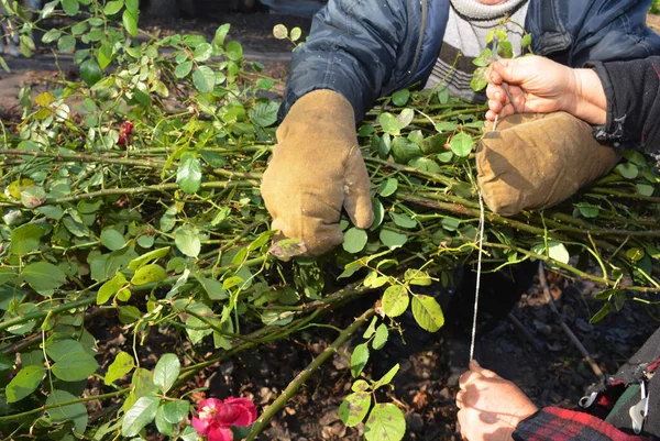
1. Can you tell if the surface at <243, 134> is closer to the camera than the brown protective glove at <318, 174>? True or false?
false
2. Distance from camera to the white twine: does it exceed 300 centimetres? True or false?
false
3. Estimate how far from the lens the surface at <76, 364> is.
110 centimetres
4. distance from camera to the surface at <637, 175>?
138 centimetres
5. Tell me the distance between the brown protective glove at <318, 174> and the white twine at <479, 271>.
25 centimetres
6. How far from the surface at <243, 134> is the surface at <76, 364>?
47 centimetres
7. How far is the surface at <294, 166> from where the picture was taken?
121 centimetres
